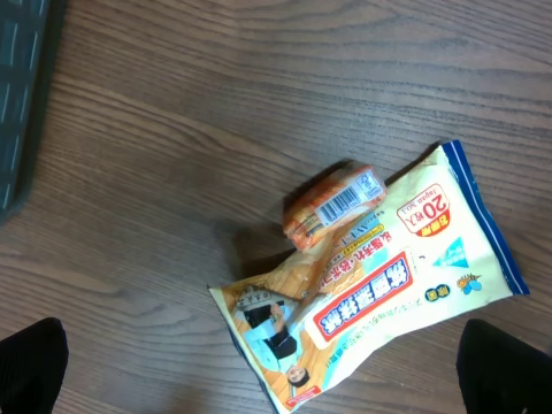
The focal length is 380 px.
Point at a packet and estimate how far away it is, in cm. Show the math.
Position in the image: (400, 262)
Opposite edges: (231, 332), (483, 207)
Size in the image = sqrt((483 - 231)^2 + (332 - 207)^2) = 281 px
Actual size ≈ 21.5 cm
Depth = focal length * actual size / size in the image = 380 * 21.5 / 281 = 29.1 cm
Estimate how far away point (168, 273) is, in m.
0.327
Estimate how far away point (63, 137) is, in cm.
31.1
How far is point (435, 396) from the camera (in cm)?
33.3
